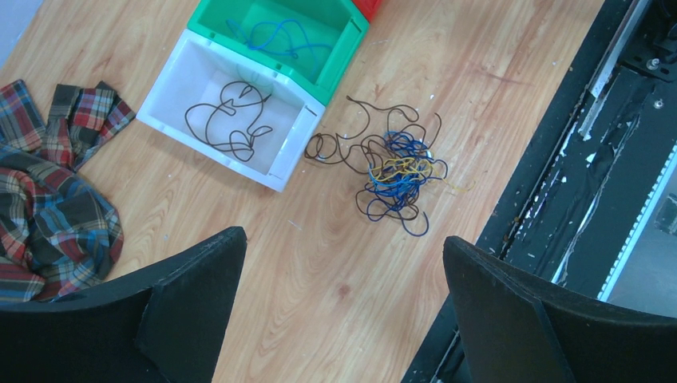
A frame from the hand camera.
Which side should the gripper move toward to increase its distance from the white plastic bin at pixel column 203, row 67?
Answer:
right
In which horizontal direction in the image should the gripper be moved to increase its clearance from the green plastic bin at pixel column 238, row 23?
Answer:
right
